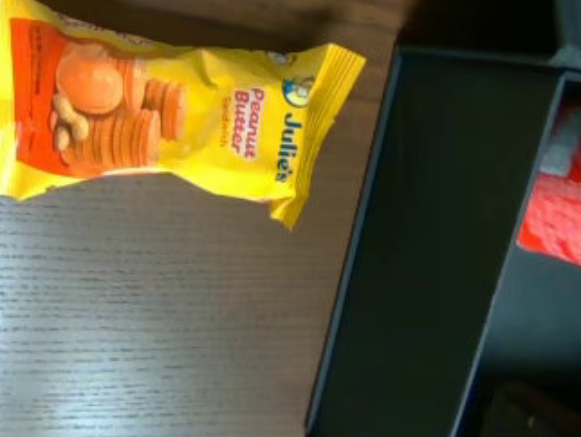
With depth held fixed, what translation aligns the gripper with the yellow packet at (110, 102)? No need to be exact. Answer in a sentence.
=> Move 3 centimetres left and 2 centimetres up to align with the yellow packet at (110, 102).
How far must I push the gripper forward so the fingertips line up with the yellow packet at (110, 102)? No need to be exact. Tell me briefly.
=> Around 10 centimetres to go.
